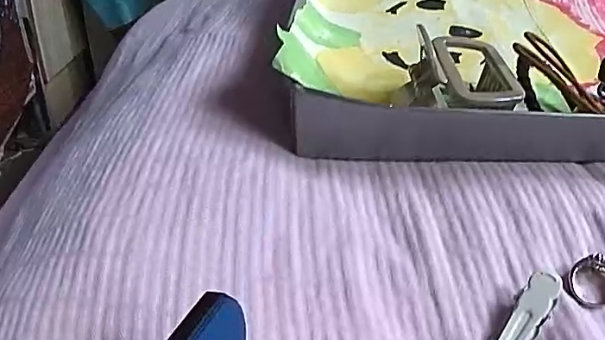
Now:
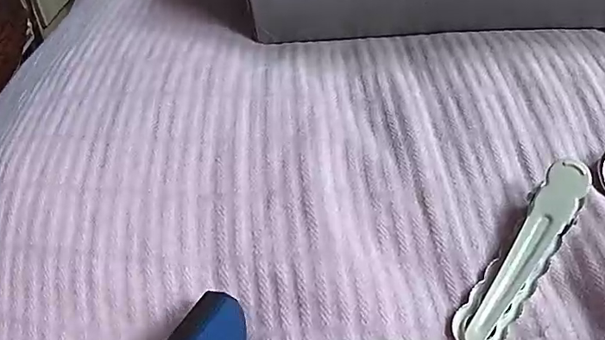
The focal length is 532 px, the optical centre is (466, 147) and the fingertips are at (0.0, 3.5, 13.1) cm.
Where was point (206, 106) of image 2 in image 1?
[264, 208]
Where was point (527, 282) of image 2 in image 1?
out of view
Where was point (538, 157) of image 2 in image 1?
[523, 267]
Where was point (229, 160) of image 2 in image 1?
[285, 254]
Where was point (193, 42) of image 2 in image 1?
[246, 151]
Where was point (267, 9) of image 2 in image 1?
[309, 132]
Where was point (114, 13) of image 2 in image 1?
[171, 113]
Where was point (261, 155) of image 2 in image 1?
[311, 252]
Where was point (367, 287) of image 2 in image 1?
out of view
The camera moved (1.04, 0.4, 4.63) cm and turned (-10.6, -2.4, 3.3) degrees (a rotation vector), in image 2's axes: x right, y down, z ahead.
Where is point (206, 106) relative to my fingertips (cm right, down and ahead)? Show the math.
Match in image 1: (264, 208)
Lens distortion: too large to triangulate
Estimated depth ≈ 14.3 cm
Right of the camera ≈ -7.7 cm
Down from the camera ≈ -1.2 cm
From the fingertips = (right, down, depth) − fingertips = (-7.7, -1.2, 14.3) − (0.0, 3.5, 13.1) = (-7.7, -4.7, 1.2) cm
Between the fingers? no
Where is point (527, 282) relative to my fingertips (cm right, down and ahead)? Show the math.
Match in image 1: out of view, so can't triangulate
Estimated depth ≈ 12.5 cm
Right of the camera = (x − centre x) × depth / focal length = (527 − 466) × 12.5 / 532 = 1.4 cm
Down from the camera = (y − centre y) × depth / focal length = (282 − 147) × 12.5 / 532 = 3.2 cm
From the fingertips = (right, down, depth) − fingertips = (1.4, 3.2, 12.5) − (0.0, 3.5, 13.1) = (1.4, -0.3, -0.6) cm
Between the fingers? yes
